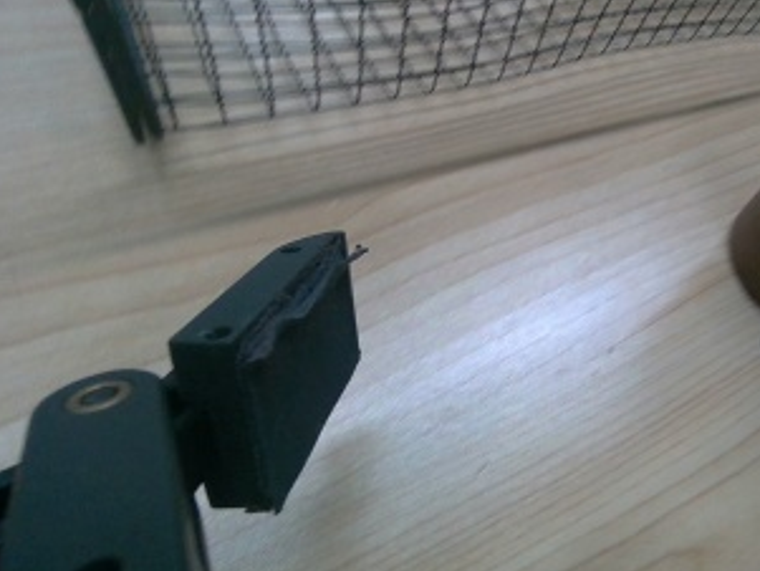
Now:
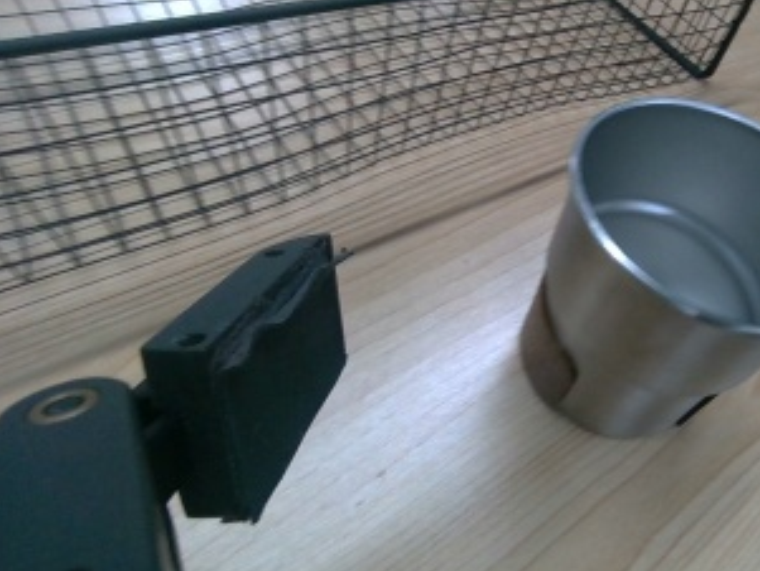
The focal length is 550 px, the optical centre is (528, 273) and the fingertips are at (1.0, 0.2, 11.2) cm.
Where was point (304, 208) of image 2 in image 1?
[507, 93]
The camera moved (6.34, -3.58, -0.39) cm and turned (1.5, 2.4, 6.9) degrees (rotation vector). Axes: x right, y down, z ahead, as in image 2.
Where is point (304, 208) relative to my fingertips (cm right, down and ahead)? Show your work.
In image 1: (507, 93)
Lens distortion: small
With the camera's turn undone = (507, 93) rotated by (-1.5, -2.4, -6.9) degrees = (464, 113)
Shift in x = 464 - 304 = 160 px
Pixels from centre = 464 - 528 = -64 px
Depth = (focal length * move right - pixels from centre * move ahead) / shift = (550 * 6.34 - (-64) * (-0.39)) / 160 = (3487 - 24.96) / 160 = 3462.04 / 160 = 21.6 cm
Right of the camera = (x - centre x) * depth / focal length = (304 - 528) * 21.6 / 550 = -8.8 cm
Down from the camera = (y - centre y) * depth / focal length = (208 - 273) * 21.6 / 550 = -2.6 cm
Offset = (right, down, depth) - fingertips = (-8.8, -2.6, 21.6) - (1.0, 0.2, 11.2) = (-9.8, -2.8, 10.4) cm
If I closed now, would that point be between the fingertips? no
